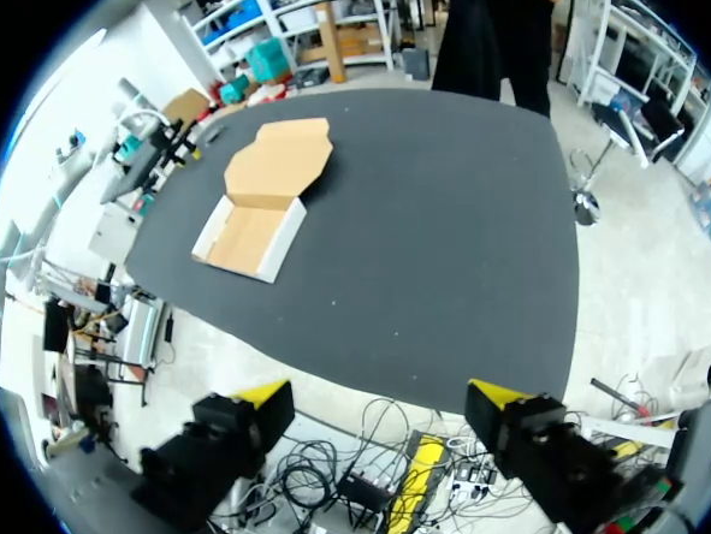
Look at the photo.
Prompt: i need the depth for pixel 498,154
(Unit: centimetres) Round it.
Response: 40 centimetres.

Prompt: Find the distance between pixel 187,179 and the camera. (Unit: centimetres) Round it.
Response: 64 centimetres.

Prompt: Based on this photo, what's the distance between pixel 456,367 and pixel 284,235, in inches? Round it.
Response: 13 inches.

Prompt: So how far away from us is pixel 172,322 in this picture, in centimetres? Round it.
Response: 144 centimetres.

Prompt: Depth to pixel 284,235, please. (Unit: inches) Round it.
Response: 16 inches.

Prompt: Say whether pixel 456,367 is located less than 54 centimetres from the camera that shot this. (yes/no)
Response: Yes.

